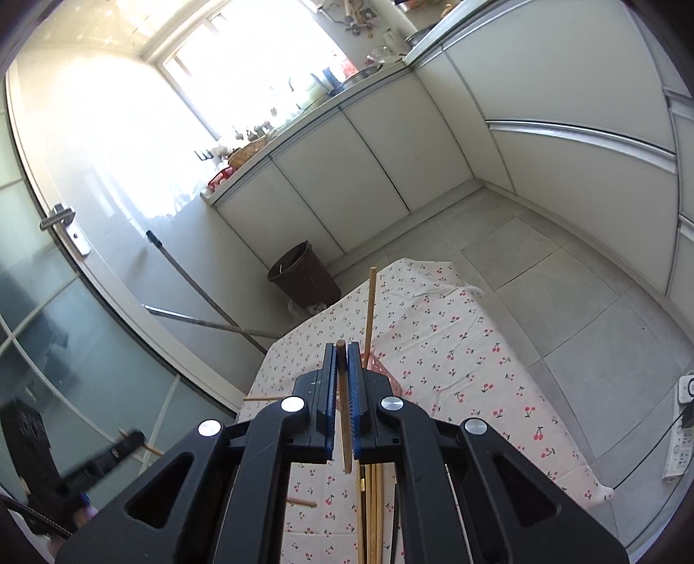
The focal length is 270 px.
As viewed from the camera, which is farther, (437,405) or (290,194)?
(290,194)

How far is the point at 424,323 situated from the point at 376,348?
4.14 inches

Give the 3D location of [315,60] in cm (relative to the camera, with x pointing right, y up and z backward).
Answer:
(-17.8, 151.9, -131.7)

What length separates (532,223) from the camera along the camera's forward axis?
0.823 m

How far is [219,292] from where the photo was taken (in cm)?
102.7

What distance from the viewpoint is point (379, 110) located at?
103.4 centimetres

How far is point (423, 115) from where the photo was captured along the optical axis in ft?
3.405

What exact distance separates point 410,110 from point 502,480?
1342mm

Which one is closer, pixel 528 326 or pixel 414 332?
pixel 414 332

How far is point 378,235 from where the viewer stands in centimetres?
138.5

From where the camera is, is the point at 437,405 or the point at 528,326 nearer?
the point at 437,405

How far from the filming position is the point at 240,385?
858 mm

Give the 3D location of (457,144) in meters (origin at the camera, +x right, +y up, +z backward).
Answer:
(0.574, 0.709, -1.107)

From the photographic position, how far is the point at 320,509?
0.304m

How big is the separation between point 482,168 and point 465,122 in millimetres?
252

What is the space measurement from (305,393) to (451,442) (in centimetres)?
5.1

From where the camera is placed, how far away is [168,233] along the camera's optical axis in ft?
2.951

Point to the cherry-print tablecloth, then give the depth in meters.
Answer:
(469,360), 0.366 meters
